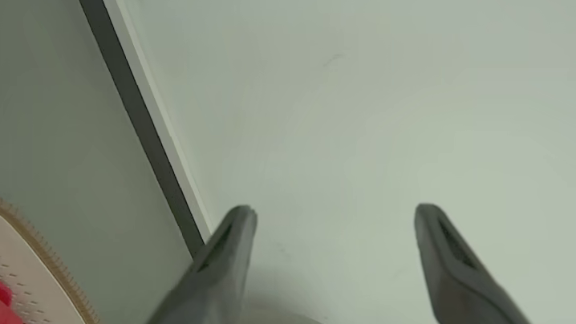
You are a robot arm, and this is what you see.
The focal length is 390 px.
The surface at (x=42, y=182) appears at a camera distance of 0.554 m.
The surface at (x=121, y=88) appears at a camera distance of 0.696 m.
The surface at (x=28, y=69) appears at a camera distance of 0.553 m.
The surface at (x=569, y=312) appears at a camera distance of 0.694 m.
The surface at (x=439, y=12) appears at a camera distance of 0.525 m.
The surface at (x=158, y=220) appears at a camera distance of 0.768 m.
